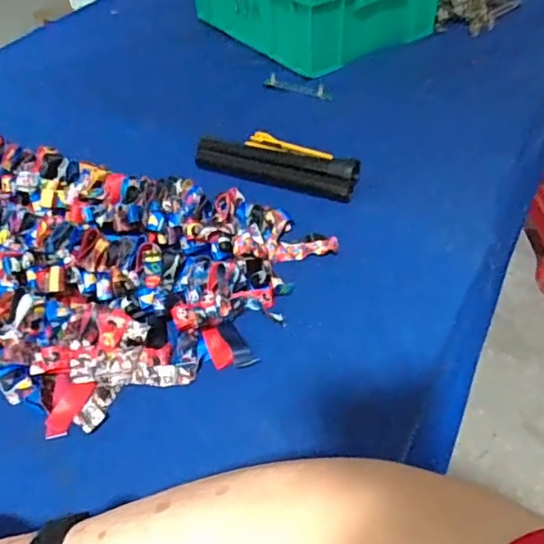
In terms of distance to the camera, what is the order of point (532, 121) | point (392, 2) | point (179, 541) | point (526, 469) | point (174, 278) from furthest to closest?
point (526, 469), point (392, 2), point (532, 121), point (174, 278), point (179, 541)

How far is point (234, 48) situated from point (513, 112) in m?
0.540

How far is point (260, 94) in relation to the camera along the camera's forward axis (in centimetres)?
91.4

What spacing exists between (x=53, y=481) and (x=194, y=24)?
3.260ft

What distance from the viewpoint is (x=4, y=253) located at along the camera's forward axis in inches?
24.02

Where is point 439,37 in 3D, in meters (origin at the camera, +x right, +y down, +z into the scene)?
(0.311, -0.435, 1.018)

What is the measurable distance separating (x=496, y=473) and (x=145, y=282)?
948 mm

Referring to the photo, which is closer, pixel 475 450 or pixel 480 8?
pixel 480 8

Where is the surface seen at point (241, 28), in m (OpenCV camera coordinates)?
(-0.060, -0.474, 1.067)

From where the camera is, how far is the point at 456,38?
1009mm

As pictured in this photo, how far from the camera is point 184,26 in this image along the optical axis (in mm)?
1174

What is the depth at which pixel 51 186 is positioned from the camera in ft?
2.217

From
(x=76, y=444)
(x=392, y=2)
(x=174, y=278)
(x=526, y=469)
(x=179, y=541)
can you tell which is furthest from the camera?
(x=526, y=469)

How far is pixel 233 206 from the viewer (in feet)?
2.114

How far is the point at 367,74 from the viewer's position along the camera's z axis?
920 millimetres

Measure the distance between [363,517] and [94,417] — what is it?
0.955 ft

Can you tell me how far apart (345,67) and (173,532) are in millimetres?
841

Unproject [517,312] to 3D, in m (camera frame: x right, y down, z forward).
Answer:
(0.651, 0.108, 1.458)

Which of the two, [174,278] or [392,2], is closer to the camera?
[174,278]

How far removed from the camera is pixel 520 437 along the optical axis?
126.3cm

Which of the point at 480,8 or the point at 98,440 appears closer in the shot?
the point at 98,440

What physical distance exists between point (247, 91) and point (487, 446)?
952 millimetres

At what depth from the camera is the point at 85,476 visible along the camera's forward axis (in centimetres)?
45.9
